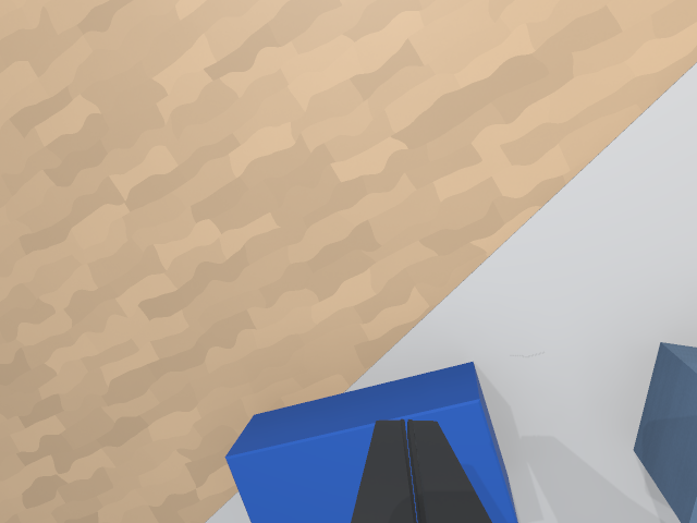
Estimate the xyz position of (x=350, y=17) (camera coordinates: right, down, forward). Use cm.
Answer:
(0.1, -9.0, 19.3)

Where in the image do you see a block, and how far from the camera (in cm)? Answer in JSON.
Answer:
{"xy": [333, 439], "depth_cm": 19.1}

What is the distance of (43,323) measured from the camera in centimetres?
24.2

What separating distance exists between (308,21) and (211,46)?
0.129 feet

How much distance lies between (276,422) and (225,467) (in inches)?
1.85

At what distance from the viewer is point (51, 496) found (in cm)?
26.2

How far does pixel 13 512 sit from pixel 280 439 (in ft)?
0.559

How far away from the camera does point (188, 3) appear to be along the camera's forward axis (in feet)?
0.662

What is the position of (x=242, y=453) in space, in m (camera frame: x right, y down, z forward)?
(-0.040, 0.073, 0.199)

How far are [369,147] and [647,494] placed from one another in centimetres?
18.0

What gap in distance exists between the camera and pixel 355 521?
0.083 metres

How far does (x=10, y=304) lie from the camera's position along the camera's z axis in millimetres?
243

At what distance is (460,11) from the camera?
0.187m

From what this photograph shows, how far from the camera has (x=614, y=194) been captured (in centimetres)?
19.0

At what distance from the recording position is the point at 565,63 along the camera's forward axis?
18.5 centimetres
